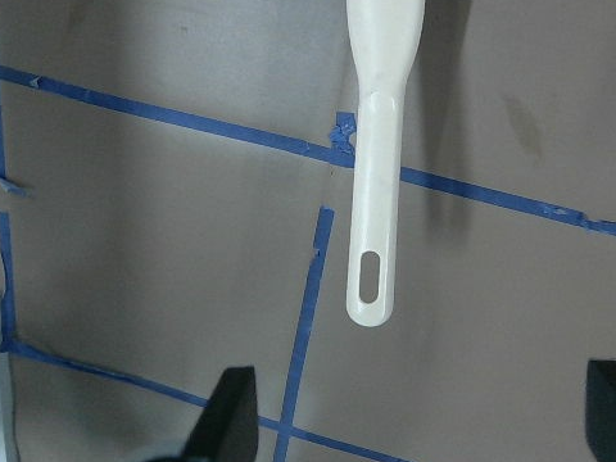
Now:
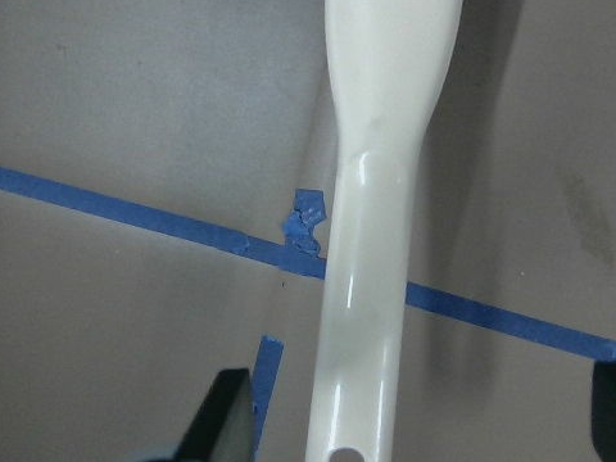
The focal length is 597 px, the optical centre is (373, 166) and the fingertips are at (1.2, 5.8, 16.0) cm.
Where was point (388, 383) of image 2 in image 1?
[392, 219]
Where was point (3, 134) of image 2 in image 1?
[149, 83]
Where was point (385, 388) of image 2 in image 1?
[390, 222]
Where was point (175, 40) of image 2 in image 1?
[255, 20]
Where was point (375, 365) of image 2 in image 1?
[384, 209]
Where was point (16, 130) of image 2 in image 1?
[157, 80]
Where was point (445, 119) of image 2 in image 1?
[429, 64]
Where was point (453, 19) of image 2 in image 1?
[420, 12]
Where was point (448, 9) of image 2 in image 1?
[417, 6]
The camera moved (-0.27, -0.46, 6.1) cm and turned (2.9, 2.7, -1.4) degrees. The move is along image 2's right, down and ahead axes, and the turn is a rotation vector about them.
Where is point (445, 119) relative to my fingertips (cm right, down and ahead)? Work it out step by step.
In image 1: (429, 64)
Lens distortion: too large to triangulate
Depth ≈ 20.8 cm
Right of the camera = (x - centre x) · depth / focal length = (445 - 373) · 20.8 / 597 = 2.5 cm
Down from the camera = (y - centre y) · depth / focal length = (119 - 166) · 20.8 / 597 = -1.6 cm
From the fingertips = (right, down, depth) - fingertips = (2.5, -1.6, 20.8) - (1.2, 5.8, 16.0) = (1.3, -7.4, 4.8) cm
Is that point where the fingertips would close? no
